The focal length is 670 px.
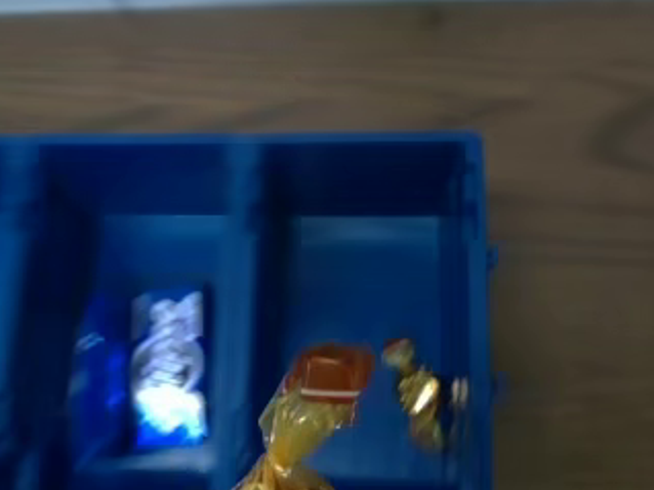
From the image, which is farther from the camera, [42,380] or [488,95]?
[488,95]

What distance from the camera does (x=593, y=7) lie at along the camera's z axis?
400 millimetres

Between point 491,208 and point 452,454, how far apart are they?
13.2cm

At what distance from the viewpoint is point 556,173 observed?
0.369 meters

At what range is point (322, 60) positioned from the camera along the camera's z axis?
39.6cm

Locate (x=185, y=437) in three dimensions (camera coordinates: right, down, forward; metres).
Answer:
(-0.066, 0.090, 0.307)

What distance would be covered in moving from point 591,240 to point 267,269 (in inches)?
6.82

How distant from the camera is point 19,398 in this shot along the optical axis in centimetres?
27.2

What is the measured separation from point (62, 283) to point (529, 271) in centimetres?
23.4

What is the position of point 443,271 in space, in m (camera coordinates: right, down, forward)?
(0.058, 0.014, 0.339)

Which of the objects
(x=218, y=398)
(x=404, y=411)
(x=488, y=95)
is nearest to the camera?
(x=218, y=398)

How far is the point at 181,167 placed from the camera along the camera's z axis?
314mm

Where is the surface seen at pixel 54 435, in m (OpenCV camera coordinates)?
(-0.125, 0.087, 0.297)

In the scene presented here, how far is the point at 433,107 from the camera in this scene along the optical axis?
384 millimetres

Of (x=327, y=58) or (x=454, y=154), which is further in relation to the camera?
(x=327, y=58)

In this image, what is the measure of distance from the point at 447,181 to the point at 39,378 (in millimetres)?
206

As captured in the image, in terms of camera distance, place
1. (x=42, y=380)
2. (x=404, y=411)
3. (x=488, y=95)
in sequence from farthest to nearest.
(x=488, y=95)
(x=404, y=411)
(x=42, y=380)

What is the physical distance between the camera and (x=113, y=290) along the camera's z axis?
0.350 m

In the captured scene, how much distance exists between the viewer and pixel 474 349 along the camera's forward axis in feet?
0.841

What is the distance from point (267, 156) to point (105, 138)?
7.2 cm

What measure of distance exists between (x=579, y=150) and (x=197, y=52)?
22.3 cm

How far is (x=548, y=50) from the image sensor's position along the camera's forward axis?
0.393m
